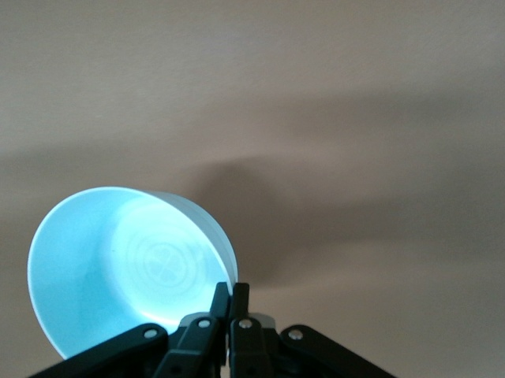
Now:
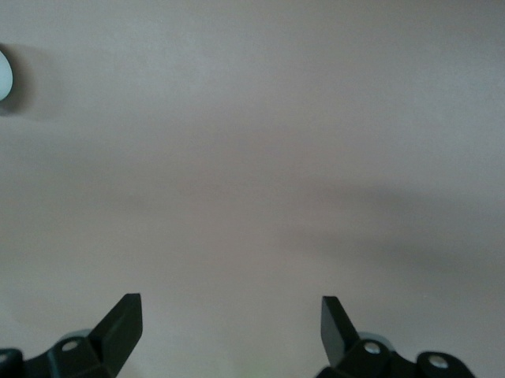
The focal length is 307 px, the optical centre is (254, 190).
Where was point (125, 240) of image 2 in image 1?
out of view
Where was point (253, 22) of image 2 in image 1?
[277, 72]
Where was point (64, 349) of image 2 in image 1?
on the gripper
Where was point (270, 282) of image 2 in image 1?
out of view
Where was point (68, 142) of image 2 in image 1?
[27, 342]
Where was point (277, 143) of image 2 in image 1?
[377, 275]
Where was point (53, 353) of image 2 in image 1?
on the gripper
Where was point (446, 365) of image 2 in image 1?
on the gripper
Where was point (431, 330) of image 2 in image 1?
out of view
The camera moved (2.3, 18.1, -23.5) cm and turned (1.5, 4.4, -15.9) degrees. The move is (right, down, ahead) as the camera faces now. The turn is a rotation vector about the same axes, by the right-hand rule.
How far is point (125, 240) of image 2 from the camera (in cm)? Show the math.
Same point in image 1: out of view, so can't triangulate
Depth by eye ~ 57.5 cm
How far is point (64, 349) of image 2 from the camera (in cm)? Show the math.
Same point in image 1: it moves with the camera, so can't triangulate
Depth by eye ~ 10.2 cm
